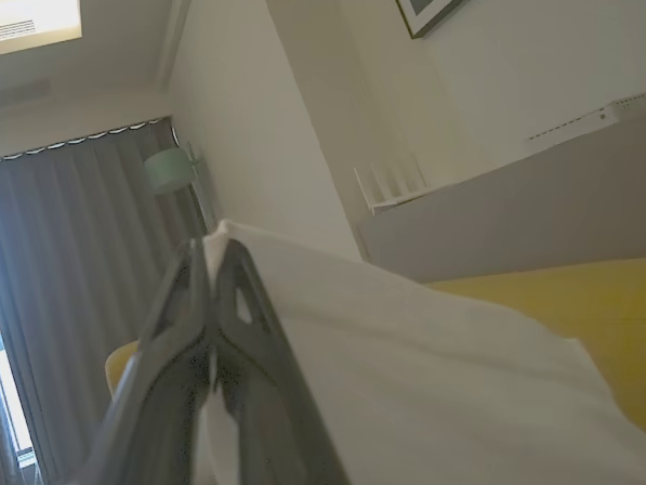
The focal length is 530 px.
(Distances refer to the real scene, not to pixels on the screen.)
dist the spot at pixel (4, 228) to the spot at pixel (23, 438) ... 4.3 feet
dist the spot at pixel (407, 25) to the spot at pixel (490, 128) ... 1.4 feet
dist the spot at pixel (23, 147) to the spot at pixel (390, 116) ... 8.4 feet
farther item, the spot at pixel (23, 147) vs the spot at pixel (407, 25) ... the spot at pixel (23, 147)
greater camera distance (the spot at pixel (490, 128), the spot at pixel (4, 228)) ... the spot at pixel (4, 228)
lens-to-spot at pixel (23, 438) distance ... 9.7 feet
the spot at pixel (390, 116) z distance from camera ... 6.4 feet
